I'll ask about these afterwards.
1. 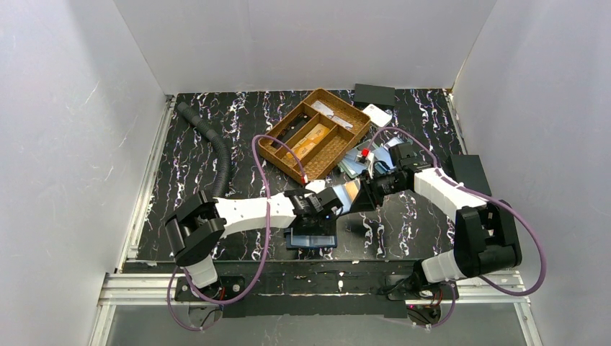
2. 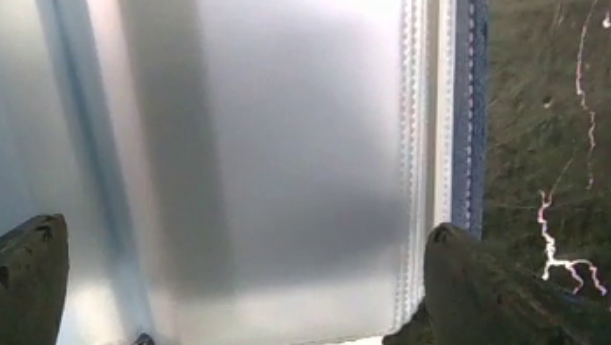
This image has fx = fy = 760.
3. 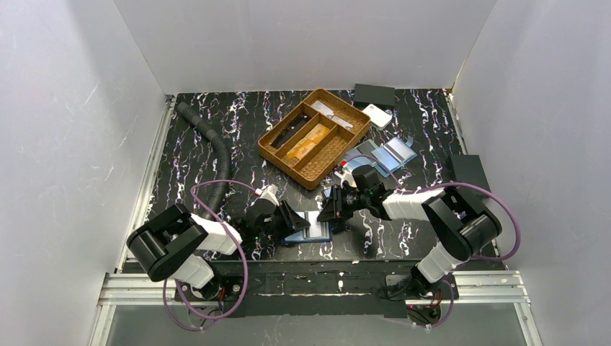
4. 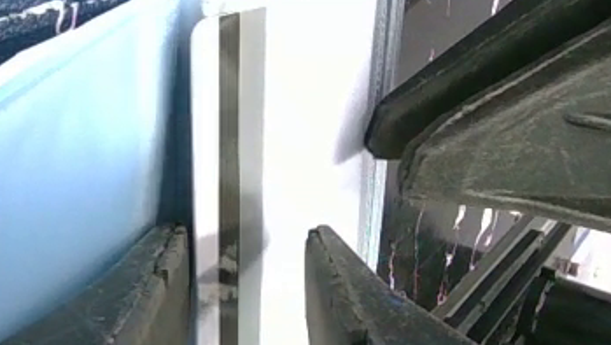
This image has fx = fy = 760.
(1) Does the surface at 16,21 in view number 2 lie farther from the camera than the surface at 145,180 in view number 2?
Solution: Nope
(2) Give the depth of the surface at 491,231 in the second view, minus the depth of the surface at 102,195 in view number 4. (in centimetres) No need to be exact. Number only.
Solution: 8
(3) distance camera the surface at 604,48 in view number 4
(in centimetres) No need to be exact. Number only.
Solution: 15
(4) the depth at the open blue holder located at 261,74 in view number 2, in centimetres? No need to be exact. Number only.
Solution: 14
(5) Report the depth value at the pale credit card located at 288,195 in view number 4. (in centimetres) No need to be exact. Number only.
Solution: 16
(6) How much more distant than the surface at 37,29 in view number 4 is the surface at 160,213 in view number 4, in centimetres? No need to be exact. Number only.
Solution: 3
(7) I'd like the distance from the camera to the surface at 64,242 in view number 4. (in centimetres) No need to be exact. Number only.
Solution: 11
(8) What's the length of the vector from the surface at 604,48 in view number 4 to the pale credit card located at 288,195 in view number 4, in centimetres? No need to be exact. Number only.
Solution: 7
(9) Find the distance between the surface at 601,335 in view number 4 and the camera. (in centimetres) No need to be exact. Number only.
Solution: 44
